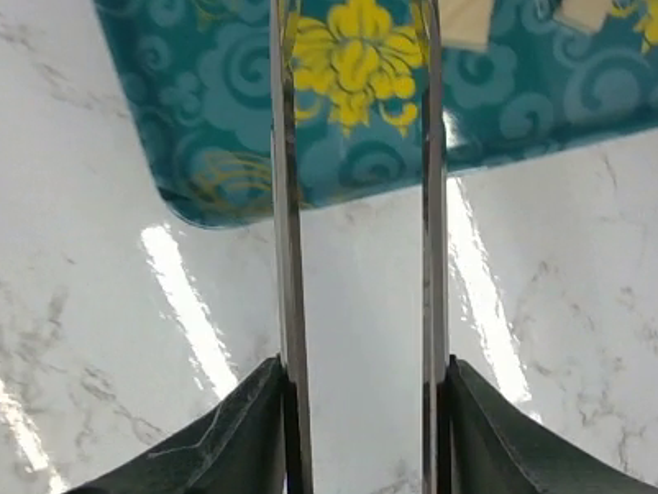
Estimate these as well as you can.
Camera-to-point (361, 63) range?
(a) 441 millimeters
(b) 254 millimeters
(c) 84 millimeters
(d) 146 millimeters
b
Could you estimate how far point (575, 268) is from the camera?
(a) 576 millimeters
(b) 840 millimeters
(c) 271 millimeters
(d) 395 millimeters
c
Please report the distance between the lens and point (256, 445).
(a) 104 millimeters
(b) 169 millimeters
a
